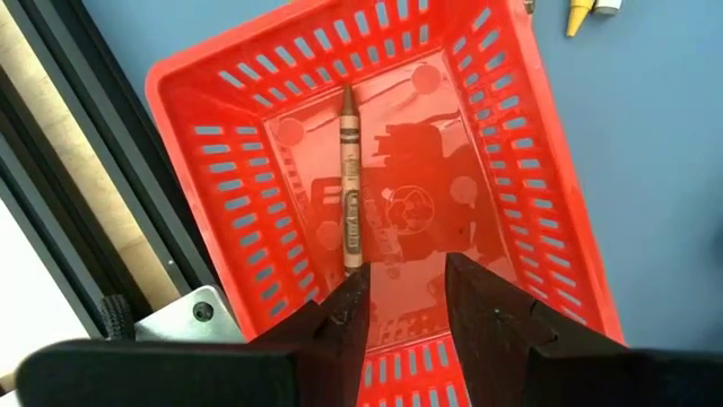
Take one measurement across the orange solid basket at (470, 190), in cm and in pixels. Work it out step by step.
Real span: about 10.8 cm
Edge pixels: (217, 268), (562, 130)
Span in the image = sqrt((562 - 217)^2 + (268 - 130)^2) = 372 px
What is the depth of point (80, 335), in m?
0.198
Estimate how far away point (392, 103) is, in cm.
15.8
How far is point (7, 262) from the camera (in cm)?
19.4
